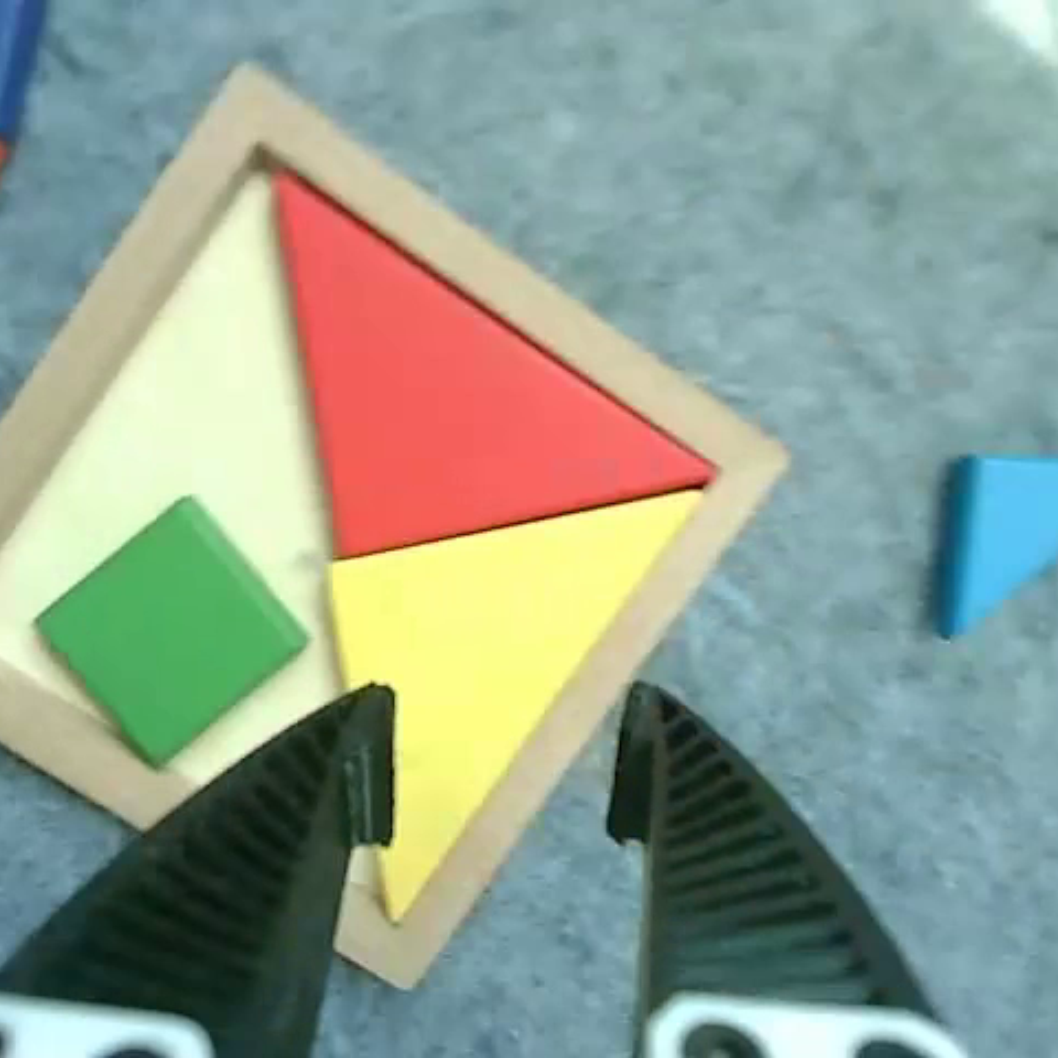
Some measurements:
If a cursor moved straight across the picture from right to left, would it pass the green square before the yellow triangle seen at column 479, row 622? Answer: No.
Going left to right through the image, is the yellow triangle seen at column 479, row 622 the first of the green square and the yellow triangle seen at column 479, row 622 you would count? Answer: No.
